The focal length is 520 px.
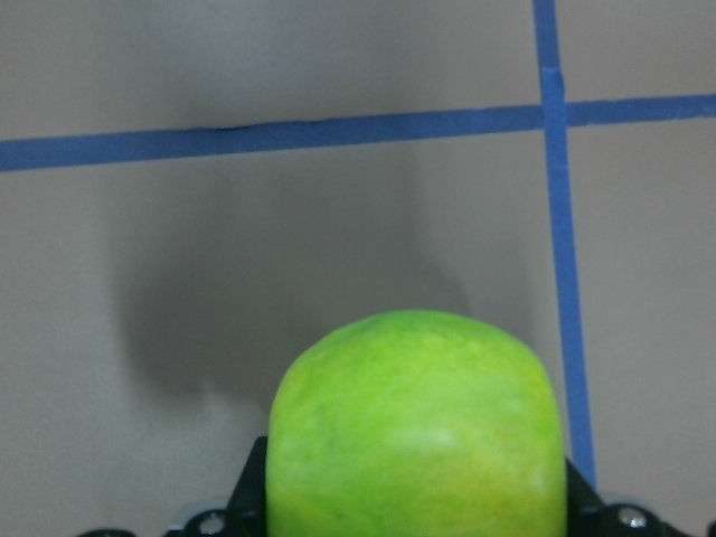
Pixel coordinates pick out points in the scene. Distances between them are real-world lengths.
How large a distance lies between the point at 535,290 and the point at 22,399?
0.608 ft

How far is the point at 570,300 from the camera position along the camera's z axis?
209mm

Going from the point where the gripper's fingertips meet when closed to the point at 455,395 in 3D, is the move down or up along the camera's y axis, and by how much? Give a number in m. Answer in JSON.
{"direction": "up", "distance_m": 0.028}

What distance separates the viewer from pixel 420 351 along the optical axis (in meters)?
0.131

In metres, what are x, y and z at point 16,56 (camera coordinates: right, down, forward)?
(-0.110, -0.068, 0.164)

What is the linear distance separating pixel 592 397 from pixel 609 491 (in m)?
0.041

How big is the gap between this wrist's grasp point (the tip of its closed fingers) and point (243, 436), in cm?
5.8

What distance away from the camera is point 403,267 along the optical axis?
193mm

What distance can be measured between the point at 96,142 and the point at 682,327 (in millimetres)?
239

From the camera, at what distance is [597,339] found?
212mm

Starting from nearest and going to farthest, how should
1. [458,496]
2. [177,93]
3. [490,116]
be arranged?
[458,496], [177,93], [490,116]

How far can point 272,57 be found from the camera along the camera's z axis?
18.1 cm

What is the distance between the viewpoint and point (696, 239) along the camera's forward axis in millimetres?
221

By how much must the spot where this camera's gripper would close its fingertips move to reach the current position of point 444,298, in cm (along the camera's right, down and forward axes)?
(1.9, -4.7, 3.7)

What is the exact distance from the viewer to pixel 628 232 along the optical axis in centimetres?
21.3

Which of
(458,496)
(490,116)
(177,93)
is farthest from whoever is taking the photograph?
(490,116)

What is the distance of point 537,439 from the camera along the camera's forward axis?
12.4 centimetres

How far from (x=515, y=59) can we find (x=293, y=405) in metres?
0.154

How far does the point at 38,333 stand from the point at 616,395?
21.8 centimetres

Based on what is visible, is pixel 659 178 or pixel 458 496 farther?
pixel 659 178

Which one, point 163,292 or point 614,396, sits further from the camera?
point 614,396

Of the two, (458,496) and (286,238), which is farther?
(286,238)

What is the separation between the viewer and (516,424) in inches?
4.85

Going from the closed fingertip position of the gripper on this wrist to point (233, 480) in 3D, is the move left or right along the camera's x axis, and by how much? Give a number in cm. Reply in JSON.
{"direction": "left", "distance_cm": 5.7}

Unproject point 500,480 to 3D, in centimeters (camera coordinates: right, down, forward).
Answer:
(3.2, 4.7, 11.7)

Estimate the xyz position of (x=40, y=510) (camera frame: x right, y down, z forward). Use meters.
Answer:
(-0.105, 0.079, 0.170)

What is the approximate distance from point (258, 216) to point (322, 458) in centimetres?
9.1
